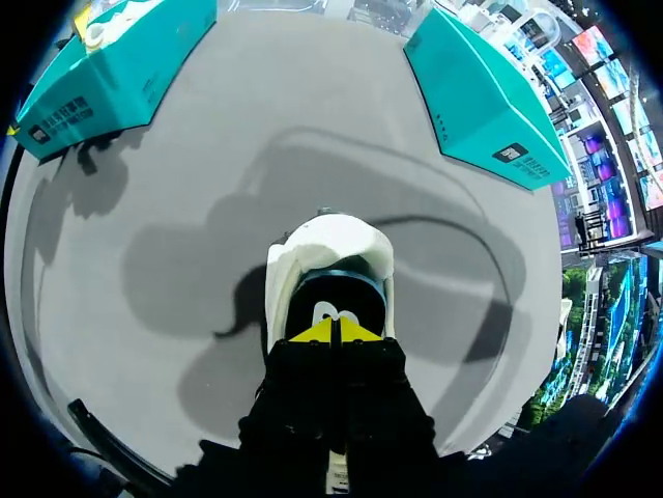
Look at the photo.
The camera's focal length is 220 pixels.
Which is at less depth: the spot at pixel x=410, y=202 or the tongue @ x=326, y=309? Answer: the tongue @ x=326, y=309
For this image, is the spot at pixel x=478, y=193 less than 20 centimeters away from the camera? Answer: no
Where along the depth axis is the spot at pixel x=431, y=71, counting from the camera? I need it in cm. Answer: 26.8 centimeters
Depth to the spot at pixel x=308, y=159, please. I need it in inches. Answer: 8.8 inches
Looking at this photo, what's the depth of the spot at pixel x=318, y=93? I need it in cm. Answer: 24.4 centimeters
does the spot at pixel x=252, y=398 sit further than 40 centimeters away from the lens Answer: no
